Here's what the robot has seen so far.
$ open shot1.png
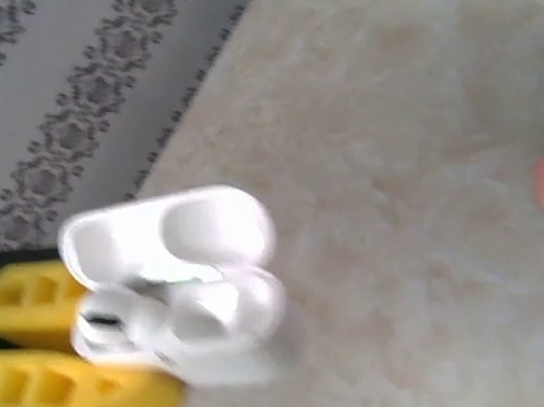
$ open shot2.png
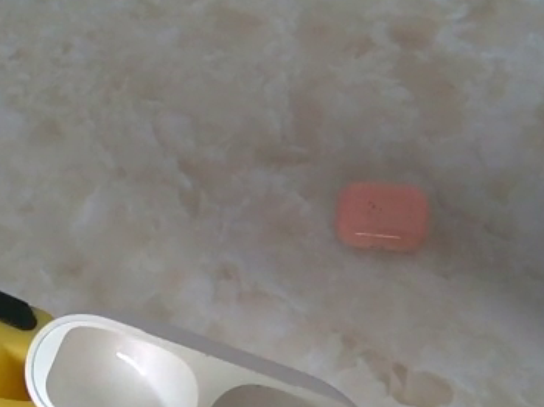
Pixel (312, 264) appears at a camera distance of 391 mm.
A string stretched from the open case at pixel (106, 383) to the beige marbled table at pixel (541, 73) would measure 424 mm.
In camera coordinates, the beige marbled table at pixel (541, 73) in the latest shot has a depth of 430 mm.
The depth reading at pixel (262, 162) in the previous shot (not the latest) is 560 mm.
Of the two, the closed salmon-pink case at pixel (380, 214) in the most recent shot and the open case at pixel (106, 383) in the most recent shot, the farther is the closed salmon-pink case.
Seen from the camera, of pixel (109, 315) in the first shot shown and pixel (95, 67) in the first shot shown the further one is pixel (95, 67) in the first shot shown.
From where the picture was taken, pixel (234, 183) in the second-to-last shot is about 569 mm away.
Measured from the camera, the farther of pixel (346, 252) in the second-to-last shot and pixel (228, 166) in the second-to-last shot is pixel (228, 166) in the second-to-last shot.
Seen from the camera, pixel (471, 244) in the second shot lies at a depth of 379 mm.
